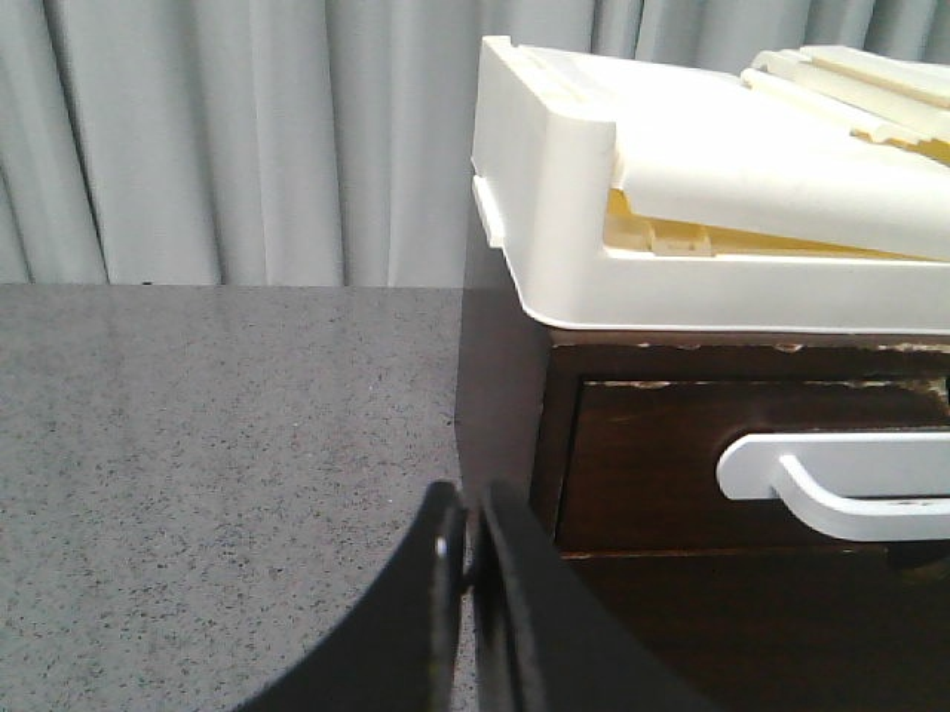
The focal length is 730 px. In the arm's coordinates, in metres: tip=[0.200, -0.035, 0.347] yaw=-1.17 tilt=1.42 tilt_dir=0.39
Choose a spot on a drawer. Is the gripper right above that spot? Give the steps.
Drawer: pixel (650, 438)
Going straight down, the gripper lands: below the image
Offset right in the image ≈ 0.070 m
Offset up in the image ≈ 0.128 m
Image right, in the arm's axes = (cos(yaw), sin(yaw)) = (cos(-1.17), sin(-1.17)) = (0.390, -0.921)
Image up, in the arm's axes = (-sin(yaw), cos(yaw)) = (0.921, 0.390)
Move = offset right × image right + offset up × image up = 0.070 × (0.390, -0.921) + 0.128 × (0.921, 0.390) = (0.145, -0.015) m
New position = tip + move = (0.200, -0.035) + (0.145, -0.015) = (0.345, -0.050) m
Length of the move = √(0.145² + (-0.015)²) = 0.146 m
Lined up (within 0.02 m)? 0.146 ≥ 0.02, so no
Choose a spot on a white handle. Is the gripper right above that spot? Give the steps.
White handle: pixel (866, 463)
Going straight down, the gripper lands: below the image
Offset right in the image ≈ 0.153 m
Offset up in the image ≈ 0.128 m
Image right, in the arm's axes = (cos(yaw), sin(yaw)) = (cos(-1.17), sin(-1.17)) = (0.390, -0.921)
Image up, in the arm's axes = (-sin(yaw), cos(yaw)) = (0.921, 0.390)
Move = offset right × image right + offset up × image up = 0.153 × (0.390, -0.921) + 0.128 × (0.921, 0.390) = (0.178, -0.091) m
New position = tip + move = (0.200, -0.035) + (0.178, -0.091) = (0.378, -0.126) m
Length of the move = √(0.178² + (-0.091)²) = 0.200 m
Lined up (within 0.02 m)? 0.200 ≥ 0.02, so no
